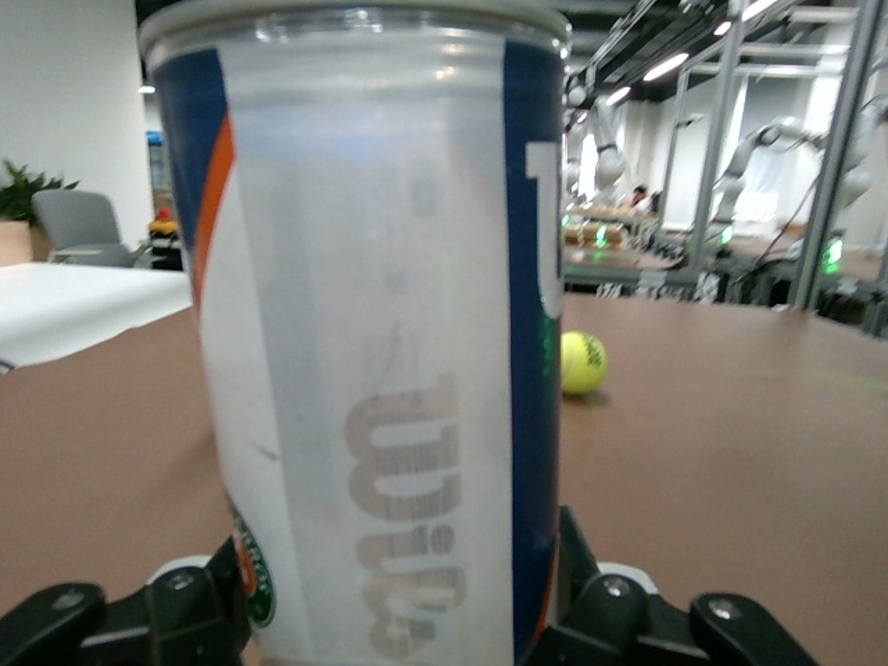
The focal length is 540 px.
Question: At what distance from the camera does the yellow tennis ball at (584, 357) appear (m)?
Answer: 0.550 m

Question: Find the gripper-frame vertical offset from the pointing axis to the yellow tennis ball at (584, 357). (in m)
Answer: Up by 0.010 m

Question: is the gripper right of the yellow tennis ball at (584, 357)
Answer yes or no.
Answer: No

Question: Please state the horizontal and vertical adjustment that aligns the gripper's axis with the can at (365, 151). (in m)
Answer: Left by 0.001 m, up by 0.096 m

